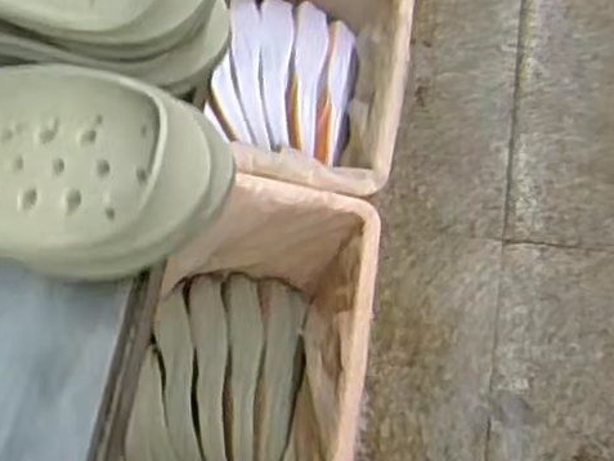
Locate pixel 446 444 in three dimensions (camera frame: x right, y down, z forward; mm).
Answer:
(223, 339, 1344)

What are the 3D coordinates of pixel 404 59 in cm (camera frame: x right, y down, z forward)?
(12.0, -20.7, 100.9)

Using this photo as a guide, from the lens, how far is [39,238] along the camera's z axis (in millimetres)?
396

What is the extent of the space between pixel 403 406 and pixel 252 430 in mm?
323

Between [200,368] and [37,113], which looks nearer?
[37,113]

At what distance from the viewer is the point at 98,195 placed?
1.290ft

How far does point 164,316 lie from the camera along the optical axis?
3.870 ft

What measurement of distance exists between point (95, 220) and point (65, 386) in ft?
0.354

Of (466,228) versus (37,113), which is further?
(466,228)

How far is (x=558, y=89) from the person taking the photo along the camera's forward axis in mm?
1546

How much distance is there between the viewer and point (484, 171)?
1486mm

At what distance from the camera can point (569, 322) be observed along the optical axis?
139.5cm

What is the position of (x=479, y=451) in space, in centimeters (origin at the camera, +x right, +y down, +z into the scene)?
(27.6, 34.9, 133.6)

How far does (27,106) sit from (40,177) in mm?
40

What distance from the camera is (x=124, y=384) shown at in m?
0.465

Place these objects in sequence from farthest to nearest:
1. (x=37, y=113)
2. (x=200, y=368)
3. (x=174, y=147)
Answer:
(x=200, y=368), (x=37, y=113), (x=174, y=147)

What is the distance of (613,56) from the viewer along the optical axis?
1552mm

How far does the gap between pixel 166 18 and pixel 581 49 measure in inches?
51.40

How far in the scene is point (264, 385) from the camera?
1.153 metres

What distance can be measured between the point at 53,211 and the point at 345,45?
3.281ft

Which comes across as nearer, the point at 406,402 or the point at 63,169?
the point at 63,169

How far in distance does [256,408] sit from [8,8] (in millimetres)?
776

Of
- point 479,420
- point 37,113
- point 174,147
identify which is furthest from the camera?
point 479,420
